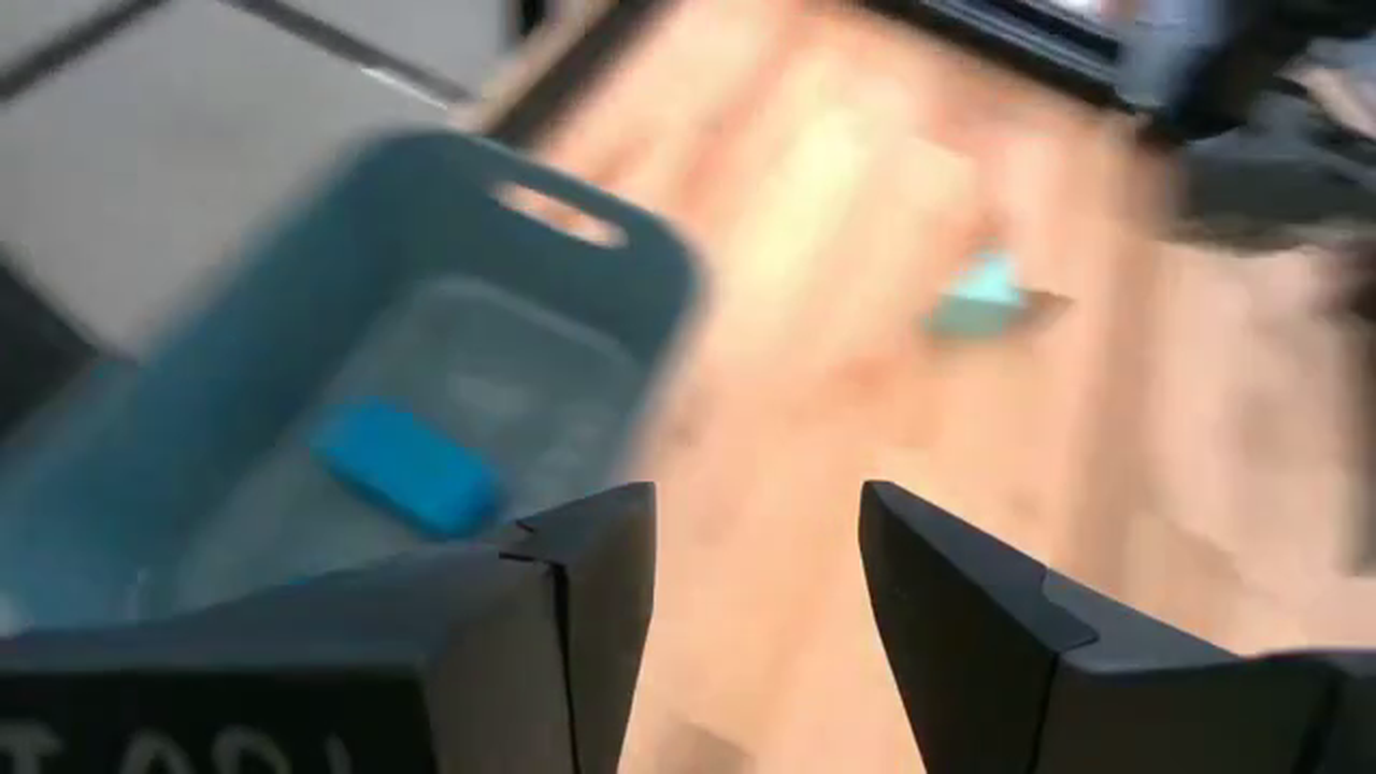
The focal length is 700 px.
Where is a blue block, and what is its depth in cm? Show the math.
Pixel: (405, 467)
Edge pixels: (386, 510), (434, 428)
Span in the image = sqrt((434 - 386)^2 + (510 - 428)^2) = 95 px
True span ≈ 3.3 cm
Depth = focal length * true span / span in the image = 700 * 3.3 / 95 = 24.3 cm
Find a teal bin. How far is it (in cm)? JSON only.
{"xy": [261, 409], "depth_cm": 25.9}
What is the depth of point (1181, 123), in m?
0.466
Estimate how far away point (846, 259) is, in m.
0.376
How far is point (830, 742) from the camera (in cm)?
25.8
